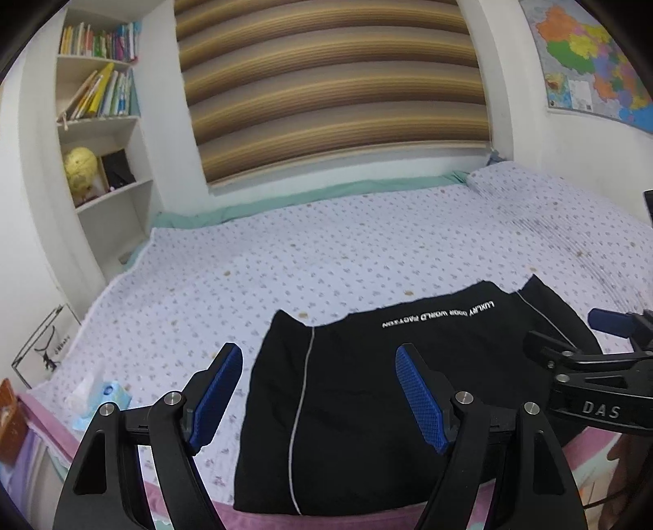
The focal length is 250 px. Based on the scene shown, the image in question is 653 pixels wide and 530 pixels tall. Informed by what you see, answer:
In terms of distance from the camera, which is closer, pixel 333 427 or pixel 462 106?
pixel 333 427

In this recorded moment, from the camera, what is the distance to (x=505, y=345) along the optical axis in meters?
0.35

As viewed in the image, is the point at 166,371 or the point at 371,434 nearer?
the point at 371,434

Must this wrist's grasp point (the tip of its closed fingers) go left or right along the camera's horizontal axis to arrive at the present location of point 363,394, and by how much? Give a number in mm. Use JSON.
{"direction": "right", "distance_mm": 60}

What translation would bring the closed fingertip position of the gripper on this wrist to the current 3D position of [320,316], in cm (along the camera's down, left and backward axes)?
(4.7, 0.7, -42.7)

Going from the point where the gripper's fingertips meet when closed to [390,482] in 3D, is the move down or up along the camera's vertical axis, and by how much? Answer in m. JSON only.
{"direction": "down", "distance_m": 0.204}

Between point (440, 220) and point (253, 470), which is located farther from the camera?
point (440, 220)

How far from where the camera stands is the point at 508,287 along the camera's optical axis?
19.63 inches

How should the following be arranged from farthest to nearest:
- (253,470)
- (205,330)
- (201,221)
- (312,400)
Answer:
(201,221) > (205,330) > (312,400) > (253,470)

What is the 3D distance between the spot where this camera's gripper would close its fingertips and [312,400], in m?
0.26

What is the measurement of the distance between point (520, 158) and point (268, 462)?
1486 mm

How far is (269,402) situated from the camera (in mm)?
349

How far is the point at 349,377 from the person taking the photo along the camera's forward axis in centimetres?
37.5

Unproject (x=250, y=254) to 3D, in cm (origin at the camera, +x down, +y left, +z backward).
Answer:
(-8.5, 24.5, -82.4)

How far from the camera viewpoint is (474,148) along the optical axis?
102.5 cm

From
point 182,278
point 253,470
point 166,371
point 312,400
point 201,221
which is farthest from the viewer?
point 201,221

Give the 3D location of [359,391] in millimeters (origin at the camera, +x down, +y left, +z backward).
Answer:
(168, -54, -350)

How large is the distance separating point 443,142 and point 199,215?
49.77 inches

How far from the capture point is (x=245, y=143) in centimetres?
97.8

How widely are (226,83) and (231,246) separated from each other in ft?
2.51

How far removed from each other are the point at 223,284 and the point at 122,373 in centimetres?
41.0

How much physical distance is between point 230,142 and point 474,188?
111.2cm

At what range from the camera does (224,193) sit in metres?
1.11

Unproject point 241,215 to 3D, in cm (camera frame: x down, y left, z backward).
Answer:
(-30.0, 38.3, -111.3)

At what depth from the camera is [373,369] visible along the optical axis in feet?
1.25

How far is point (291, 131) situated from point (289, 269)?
0.66 metres

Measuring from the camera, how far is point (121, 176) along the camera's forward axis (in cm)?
95.0
